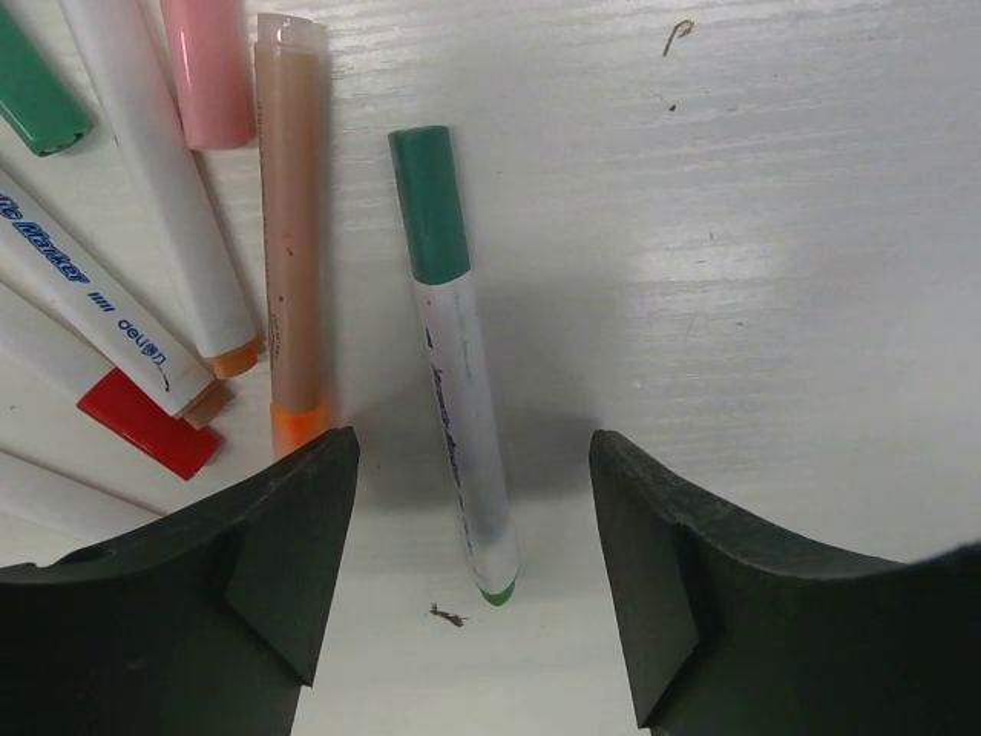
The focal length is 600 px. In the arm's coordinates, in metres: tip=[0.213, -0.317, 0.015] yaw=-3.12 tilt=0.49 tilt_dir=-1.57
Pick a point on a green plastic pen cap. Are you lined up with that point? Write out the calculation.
Green plastic pen cap: pixel (420, 149)
Going straight down, the gripper lands at: (471, 441)
Gap right in the picture ≈ -0.009 m
Gap up in the picture ≈ 0.068 m
Picture right, in the arm's axes = (cos(yaw), sin(yaw)) = (cos(-3.12), sin(-3.12)) = (-1.000, -0.022)
Picture up, in the arm's axes = (-sin(yaw), cos(yaw)) = (0.022, -1.000)
Move = gap right × picture right + gap up × picture up = -0.009 × (-1.000, -0.022) + 0.068 × (0.022, -1.000) = (0.010, -0.068) m
Target = tip + move = (0.213, -0.317) + (0.010, -0.068) = (0.223, -0.385) m
Length of the move = √(0.010² + (-0.068)²) = 0.069 m
Lined up (within 0.02 m)? 0.069 ≥ 0.02, so no
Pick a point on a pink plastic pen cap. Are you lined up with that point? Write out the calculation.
Pink plastic pen cap: pixel (206, 39)
Going straight down, the gripper lands at: (471, 441)
Gap right in the picture ≈ -0.047 m
Gap up in the picture ≈ 0.088 m
Picture right, in the arm's axes = (cos(yaw), sin(yaw)) = (cos(-3.12), sin(-3.12)) = (-1.000, -0.022)
Picture up, in the arm's axes = (-sin(yaw), cos(yaw)) = (0.022, -1.000)
Move = gap right × picture right + gap up × picture up = -0.047 × (-1.000, -0.022) + 0.088 × (0.022, -1.000) = (0.049, -0.087) m
Target = tip + move = (0.213, -0.317) + (0.049, -0.087) = (0.262, -0.404) m
Length of the move = √(0.049² + (-0.087)²) = 0.100 m
Lined up (within 0.02 m)? 0.100 ≥ 0.02, so no
